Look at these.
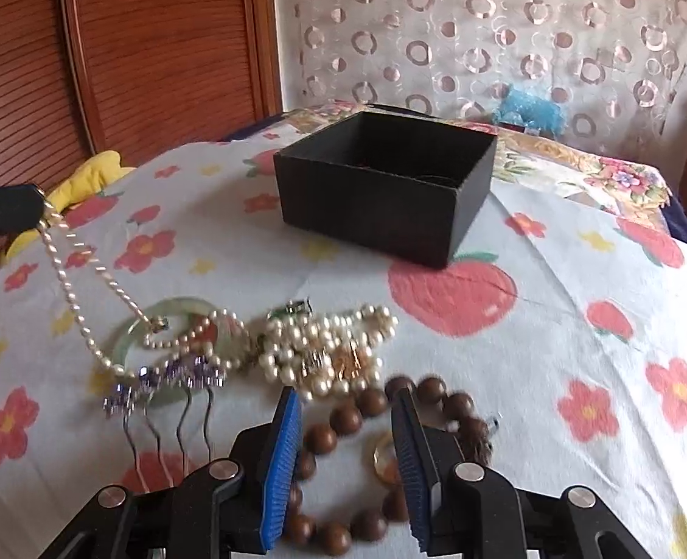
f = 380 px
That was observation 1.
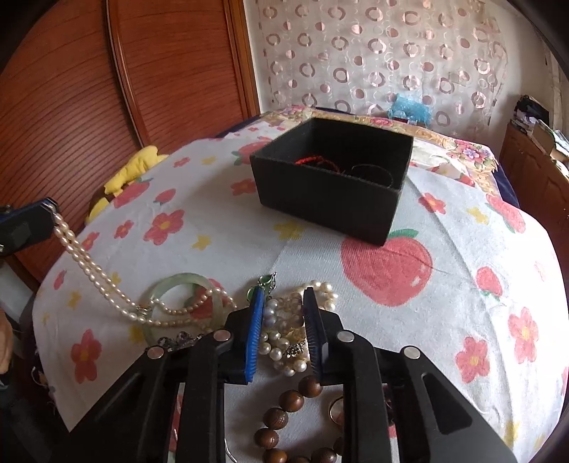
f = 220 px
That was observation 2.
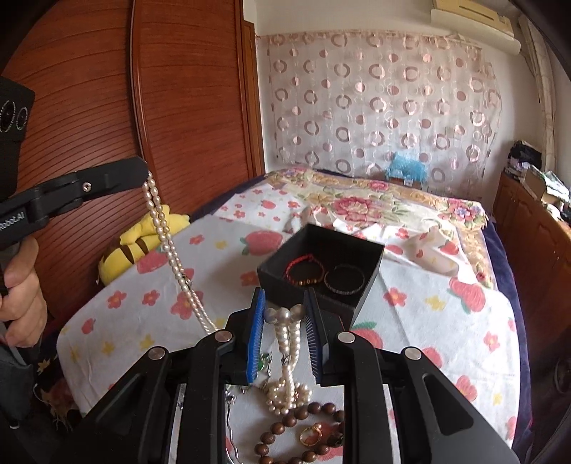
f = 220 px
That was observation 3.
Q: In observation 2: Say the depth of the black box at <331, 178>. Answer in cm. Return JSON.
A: {"estimate_cm": 15.0}
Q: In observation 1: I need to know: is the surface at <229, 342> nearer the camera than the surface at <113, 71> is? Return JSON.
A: {"estimate": true}
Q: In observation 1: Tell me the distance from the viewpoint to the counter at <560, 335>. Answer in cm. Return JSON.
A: {"estimate_cm": 18.2}
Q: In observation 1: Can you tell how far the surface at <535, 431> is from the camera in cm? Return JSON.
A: {"estimate_cm": 14.1}
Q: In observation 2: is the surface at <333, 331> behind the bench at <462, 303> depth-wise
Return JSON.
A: {"estimate": false}
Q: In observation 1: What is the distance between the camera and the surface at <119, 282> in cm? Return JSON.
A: {"estimate_cm": 23.8}
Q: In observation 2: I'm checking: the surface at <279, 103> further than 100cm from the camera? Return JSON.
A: {"estimate": true}
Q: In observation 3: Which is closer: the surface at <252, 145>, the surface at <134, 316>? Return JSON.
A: {"estimate": "surface at <134, 316>"}
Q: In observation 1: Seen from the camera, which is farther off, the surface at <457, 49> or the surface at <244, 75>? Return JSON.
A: {"estimate": "surface at <457, 49>"}
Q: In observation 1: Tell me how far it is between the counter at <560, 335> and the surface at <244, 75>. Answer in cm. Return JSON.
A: {"estimate_cm": 136.1}
